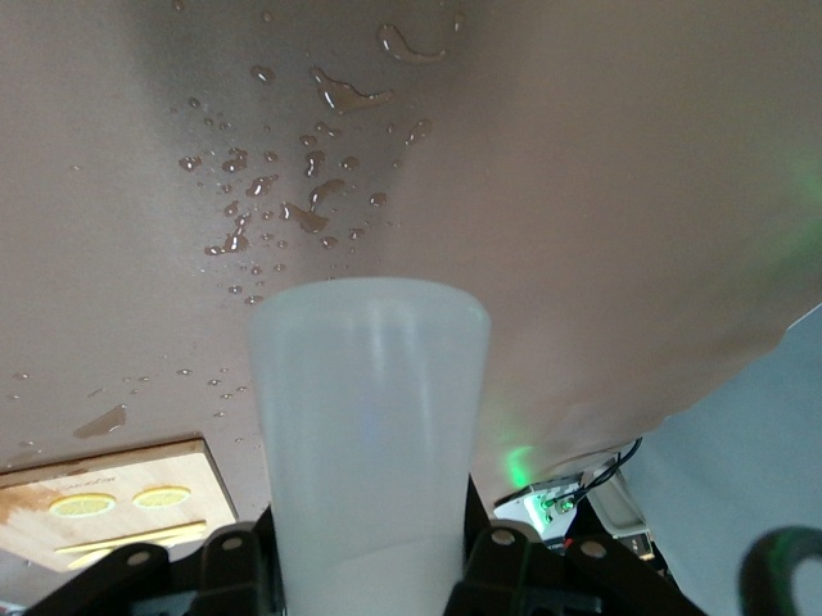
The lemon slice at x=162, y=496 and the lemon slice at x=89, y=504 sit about 0.070 m from each other.
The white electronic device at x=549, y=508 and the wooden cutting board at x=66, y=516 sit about 0.982 m from each other.
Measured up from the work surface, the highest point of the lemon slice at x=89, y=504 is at 0.021 m.
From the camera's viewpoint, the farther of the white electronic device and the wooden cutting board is the white electronic device.
